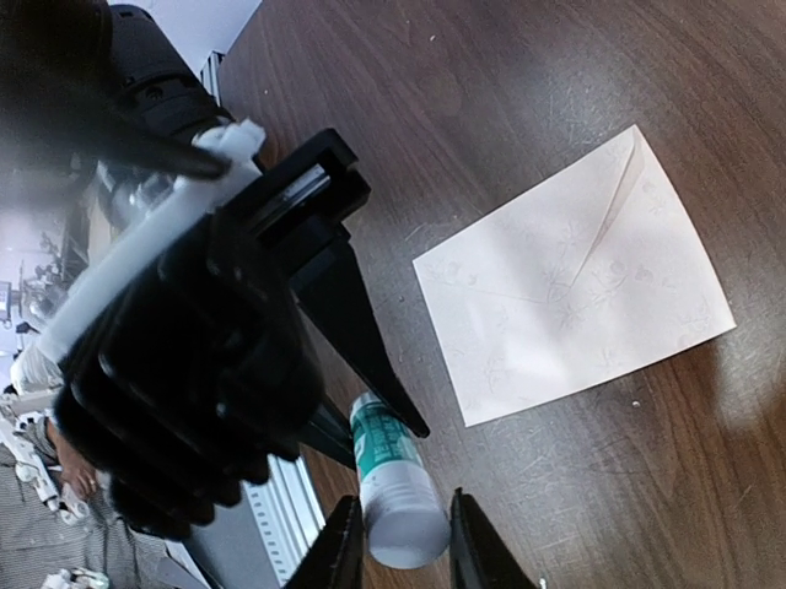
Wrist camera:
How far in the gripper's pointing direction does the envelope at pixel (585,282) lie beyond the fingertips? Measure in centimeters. 12.2cm
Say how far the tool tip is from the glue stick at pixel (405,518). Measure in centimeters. 1.2cm
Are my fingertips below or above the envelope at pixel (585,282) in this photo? below
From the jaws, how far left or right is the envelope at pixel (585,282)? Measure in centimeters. right 9.3cm
